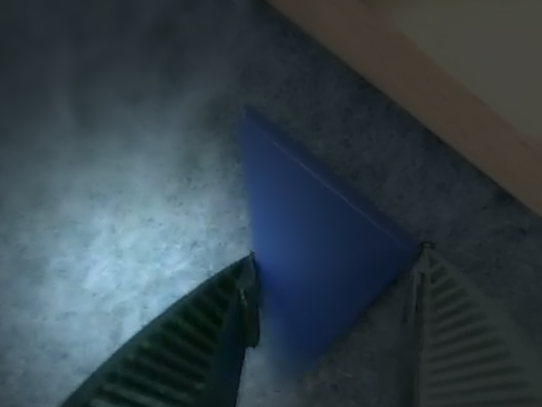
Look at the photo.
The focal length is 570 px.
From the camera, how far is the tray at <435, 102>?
4 inches
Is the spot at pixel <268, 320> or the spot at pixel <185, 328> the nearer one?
The spot at pixel <185, 328>
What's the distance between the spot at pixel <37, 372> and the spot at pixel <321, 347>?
3 inches
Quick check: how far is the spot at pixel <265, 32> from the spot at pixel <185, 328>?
2 inches
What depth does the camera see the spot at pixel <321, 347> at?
5 inches
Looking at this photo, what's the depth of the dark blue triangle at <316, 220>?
5 inches
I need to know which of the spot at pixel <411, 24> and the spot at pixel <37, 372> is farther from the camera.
The spot at pixel <37, 372>
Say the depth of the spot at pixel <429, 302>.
4 inches
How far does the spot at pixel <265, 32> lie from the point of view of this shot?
4 inches
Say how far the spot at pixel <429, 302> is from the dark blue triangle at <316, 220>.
1 inch
